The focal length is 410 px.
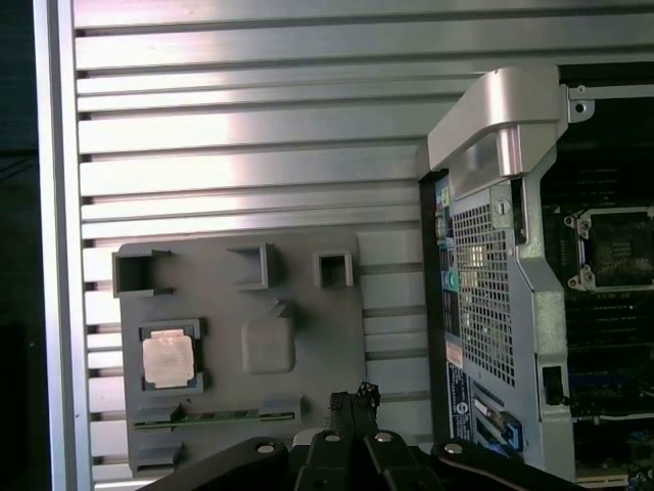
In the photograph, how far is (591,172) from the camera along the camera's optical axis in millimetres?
362

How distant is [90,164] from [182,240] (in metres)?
0.115

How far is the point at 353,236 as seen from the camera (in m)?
0.375

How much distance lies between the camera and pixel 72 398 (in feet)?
1.218

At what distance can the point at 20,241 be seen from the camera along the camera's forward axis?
1.210 metres

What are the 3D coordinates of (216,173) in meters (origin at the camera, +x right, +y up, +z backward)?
(-0.102, 0.072, -0.378)

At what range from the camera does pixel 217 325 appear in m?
0.367

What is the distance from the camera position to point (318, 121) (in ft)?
1.247

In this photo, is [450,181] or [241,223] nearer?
[450,181]

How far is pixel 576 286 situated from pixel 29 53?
1.569 m

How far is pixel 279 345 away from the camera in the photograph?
0.229 metres

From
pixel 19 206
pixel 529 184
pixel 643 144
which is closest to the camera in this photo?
pixel 529 184

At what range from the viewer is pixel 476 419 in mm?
344

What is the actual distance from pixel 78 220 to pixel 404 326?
319mm

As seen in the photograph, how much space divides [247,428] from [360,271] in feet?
0.569

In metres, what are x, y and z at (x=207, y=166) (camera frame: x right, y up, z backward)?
(-0.110, 0.079, -0.378)

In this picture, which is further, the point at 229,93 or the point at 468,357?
the point at 229,93

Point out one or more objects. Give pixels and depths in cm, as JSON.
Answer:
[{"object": "chip", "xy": [166, 360], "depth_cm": 35.0}]
